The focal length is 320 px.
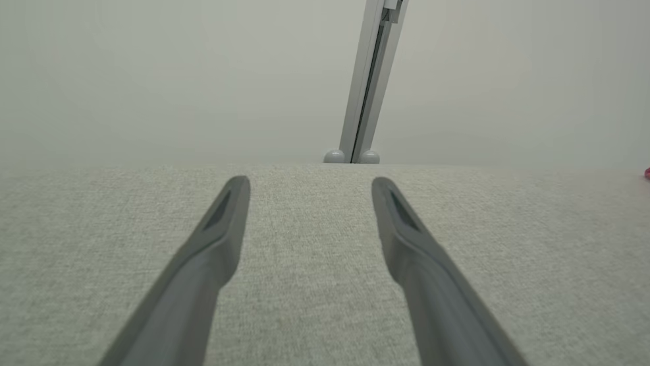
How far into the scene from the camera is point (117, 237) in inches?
6.70

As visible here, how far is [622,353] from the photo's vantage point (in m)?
0.143

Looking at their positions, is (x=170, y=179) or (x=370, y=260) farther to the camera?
(x=170, y=179)

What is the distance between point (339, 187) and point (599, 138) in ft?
2.614

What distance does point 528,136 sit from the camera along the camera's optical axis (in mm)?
684

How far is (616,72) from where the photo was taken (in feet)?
2.116

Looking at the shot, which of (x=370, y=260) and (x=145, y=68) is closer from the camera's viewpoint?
(x=370, y=260)

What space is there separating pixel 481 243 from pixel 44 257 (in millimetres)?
238

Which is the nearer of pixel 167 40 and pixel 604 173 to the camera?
pixel 604 173

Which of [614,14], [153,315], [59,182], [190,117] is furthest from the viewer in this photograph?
[614,14]

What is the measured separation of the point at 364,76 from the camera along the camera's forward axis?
0.541 meters

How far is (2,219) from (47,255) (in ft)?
0.164

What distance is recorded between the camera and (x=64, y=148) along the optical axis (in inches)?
19.25

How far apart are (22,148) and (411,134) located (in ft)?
2.139

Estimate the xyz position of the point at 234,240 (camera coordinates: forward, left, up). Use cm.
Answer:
(8.6, 2.4, -1.5)

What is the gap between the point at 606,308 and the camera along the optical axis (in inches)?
6.55

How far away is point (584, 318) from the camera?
15.9 centimetres

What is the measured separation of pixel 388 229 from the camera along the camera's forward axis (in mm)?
86

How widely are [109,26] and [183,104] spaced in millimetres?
140

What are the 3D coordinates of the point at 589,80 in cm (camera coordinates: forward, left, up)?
(64.1, -54.2, 20.9)

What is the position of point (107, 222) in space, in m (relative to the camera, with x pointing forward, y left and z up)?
(0.180, 0.124, -0.023)

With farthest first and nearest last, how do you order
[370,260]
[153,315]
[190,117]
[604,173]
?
[190,117], [604,173], [370,260], [153,315]

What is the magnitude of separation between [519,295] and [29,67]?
613 millimetres
